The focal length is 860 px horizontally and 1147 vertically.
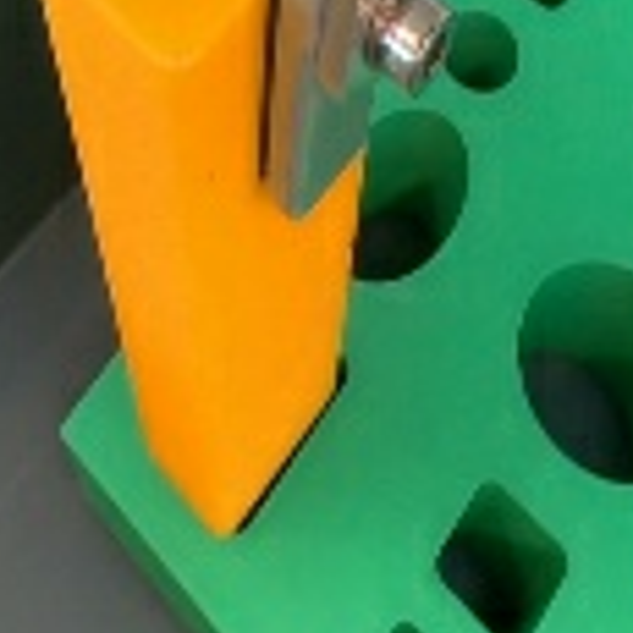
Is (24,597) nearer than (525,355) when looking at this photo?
Yes

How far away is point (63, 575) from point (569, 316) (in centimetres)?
18.1

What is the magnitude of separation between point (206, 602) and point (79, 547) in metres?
0.070

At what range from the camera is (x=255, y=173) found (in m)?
0.133

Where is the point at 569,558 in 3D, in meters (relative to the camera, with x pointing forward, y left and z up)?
(0.247, -0.067, -0.049)

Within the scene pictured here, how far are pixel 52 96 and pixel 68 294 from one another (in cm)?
5.6

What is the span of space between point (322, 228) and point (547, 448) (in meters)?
0.120

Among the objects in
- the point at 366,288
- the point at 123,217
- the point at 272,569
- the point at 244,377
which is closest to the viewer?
the point at 123,217

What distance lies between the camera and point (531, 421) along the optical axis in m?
0.259

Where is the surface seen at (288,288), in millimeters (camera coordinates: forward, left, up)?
(167, 6, 4)

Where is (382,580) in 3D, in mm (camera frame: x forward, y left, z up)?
(240, -17, -53)

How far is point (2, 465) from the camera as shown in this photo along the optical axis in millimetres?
289

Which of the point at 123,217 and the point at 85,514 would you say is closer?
the point at 123,217

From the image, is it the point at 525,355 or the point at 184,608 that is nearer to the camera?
the point at 184,608

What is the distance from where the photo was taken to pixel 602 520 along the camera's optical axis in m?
0.252

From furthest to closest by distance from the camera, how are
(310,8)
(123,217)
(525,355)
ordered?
(525,355)
(123,217)
(310,8)

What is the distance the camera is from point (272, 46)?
11.6 cm

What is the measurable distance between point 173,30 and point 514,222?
19.3 centimetres

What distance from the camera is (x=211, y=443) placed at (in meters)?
0.180

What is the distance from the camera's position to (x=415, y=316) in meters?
0.267

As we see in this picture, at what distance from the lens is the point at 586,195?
0.941ft

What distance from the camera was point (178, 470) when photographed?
0.709 ft

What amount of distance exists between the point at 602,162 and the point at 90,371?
0.592ft
